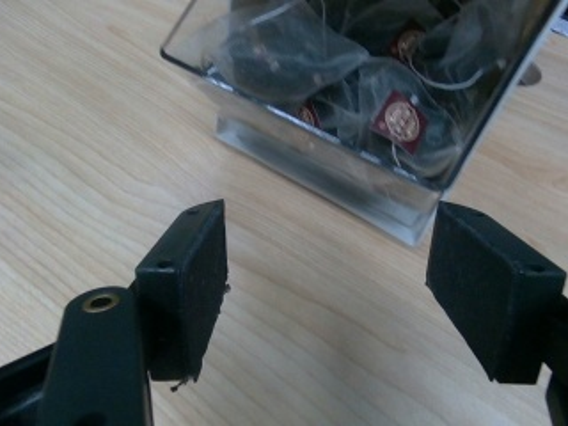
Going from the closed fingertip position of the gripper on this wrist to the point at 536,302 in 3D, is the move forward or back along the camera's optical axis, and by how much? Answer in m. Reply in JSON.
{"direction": "back", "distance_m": 0.044}

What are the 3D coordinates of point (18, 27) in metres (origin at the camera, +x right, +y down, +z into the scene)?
(-0.209, -0.146, 0.305)

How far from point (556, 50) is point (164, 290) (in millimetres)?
390

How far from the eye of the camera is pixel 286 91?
155 mm

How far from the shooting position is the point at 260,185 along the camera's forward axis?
221 millimetres

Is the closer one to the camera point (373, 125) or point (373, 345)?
point (373, 125)

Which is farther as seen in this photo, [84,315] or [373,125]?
[373,125]

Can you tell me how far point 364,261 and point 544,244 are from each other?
10.1 centimetres

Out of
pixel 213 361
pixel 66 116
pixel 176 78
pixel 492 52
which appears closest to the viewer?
pixel 492 52

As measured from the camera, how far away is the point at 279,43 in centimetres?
15.3

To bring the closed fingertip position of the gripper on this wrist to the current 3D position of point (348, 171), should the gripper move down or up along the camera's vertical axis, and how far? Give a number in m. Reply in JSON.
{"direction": "up", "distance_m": 0.025}

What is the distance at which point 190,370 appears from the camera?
0.245 ft

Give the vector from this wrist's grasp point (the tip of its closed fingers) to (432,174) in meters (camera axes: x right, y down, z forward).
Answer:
(0.045, -0.021, 0.032)

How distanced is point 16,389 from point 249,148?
18.6 centimetres

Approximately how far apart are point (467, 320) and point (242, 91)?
11.4cm

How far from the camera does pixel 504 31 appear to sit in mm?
138

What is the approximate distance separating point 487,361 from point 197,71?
142 mm

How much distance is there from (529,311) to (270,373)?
117mm

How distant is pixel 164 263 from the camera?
7.2 cm

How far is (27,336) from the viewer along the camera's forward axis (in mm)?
167

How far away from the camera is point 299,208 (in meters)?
0.213

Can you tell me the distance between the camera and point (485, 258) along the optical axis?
0.255ft

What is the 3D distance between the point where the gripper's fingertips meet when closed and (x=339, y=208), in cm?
10.4

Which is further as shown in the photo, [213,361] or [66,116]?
[66,116]

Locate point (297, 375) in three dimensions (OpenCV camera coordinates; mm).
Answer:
(6, 68, 162)

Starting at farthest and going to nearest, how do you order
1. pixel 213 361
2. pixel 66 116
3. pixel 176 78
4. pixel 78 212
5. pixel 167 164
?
pixel 176 78, pixel 66 116, pixel 167 164, pixel 78 212, pixel 213 361

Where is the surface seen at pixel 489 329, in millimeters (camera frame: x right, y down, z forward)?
(41, 23, 76)
